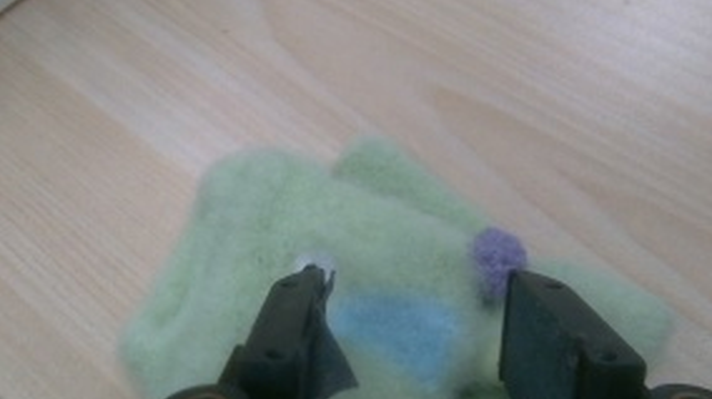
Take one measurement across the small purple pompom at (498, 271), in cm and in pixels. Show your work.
Actual span ≈ 1.6 cm
Edges: (498, 229), (498, 299)
Span in pixels = 299 − 229 = 70 px
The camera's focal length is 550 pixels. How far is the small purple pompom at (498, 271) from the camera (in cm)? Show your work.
Depth = focal length × actual span / span in pixels = 550 × 1.6 / 70 = 12.6 cm
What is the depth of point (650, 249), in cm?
14.0
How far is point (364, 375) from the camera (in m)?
0.112
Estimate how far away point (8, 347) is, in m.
0.142
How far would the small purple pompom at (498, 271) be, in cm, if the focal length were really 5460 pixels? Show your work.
Depth = focal length × actual span / span in pixels = 5460 × 1.6 / 70 = 124.8 cm
